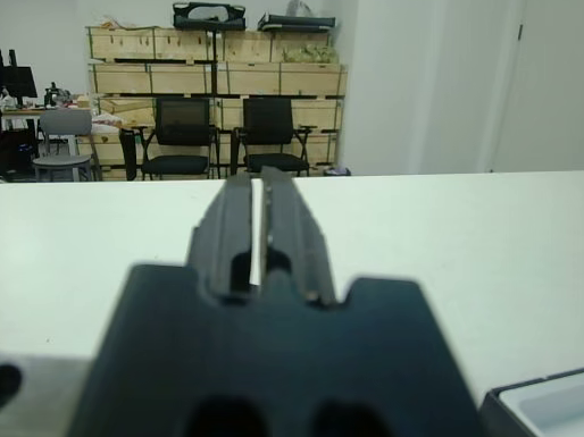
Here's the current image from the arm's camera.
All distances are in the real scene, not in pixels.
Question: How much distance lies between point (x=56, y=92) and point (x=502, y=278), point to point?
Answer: 325.7 centimeters

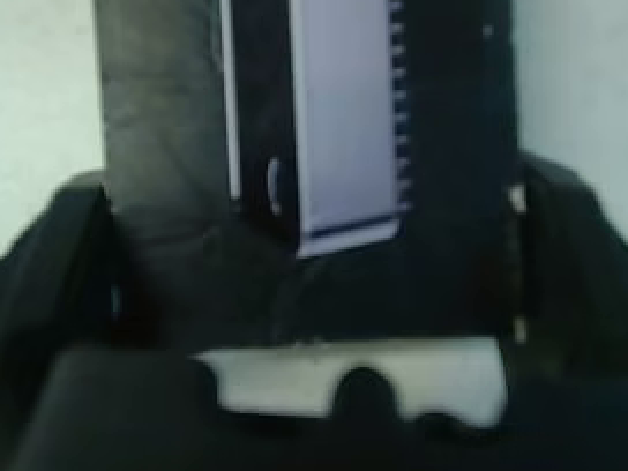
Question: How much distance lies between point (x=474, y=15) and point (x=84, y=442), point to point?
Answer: 7.5 centimeters

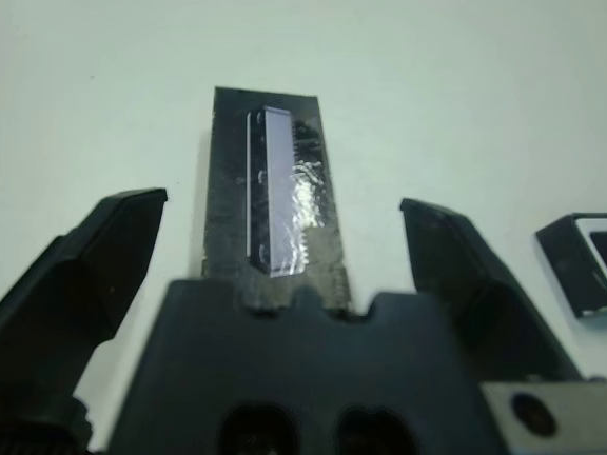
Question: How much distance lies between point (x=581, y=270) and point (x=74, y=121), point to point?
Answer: 28.4 centimeters

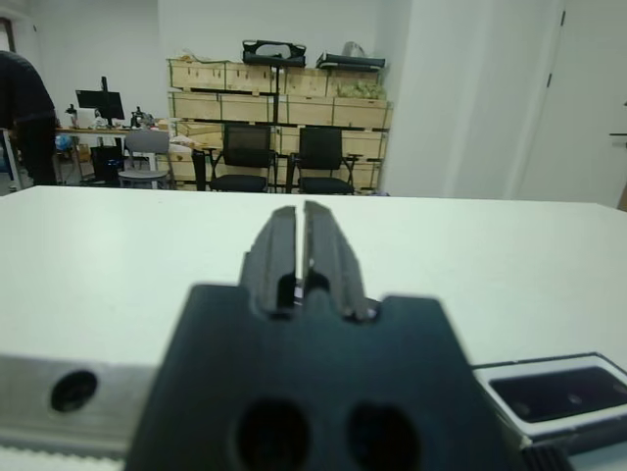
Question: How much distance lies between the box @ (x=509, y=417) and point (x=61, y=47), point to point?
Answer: 463.9 centimeters

